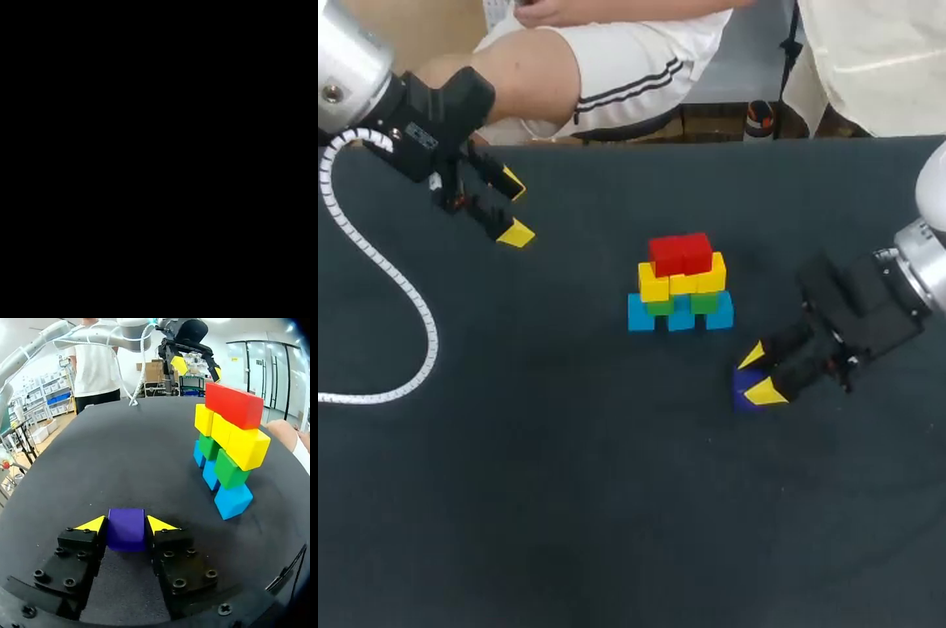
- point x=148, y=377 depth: 308.6 centimeters
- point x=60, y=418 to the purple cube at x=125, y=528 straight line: 454.9 centimeters
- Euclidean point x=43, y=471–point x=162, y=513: 22.7 centimeters
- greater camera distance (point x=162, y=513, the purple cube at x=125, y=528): Point x=162, y=513
